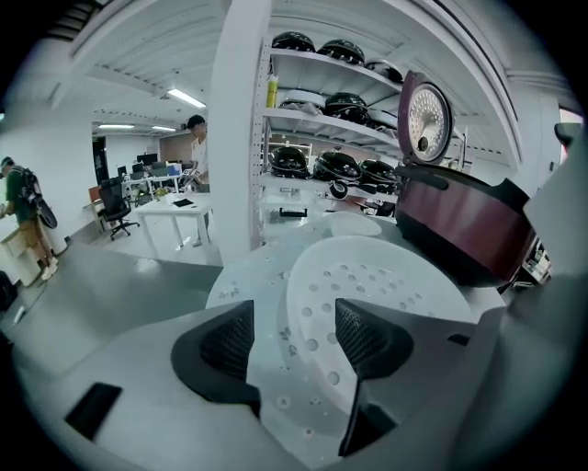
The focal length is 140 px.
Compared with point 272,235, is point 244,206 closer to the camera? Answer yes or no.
Yes.

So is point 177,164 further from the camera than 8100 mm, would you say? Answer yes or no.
No.

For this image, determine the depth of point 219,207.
~817 mm.

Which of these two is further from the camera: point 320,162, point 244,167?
Point 320,162.

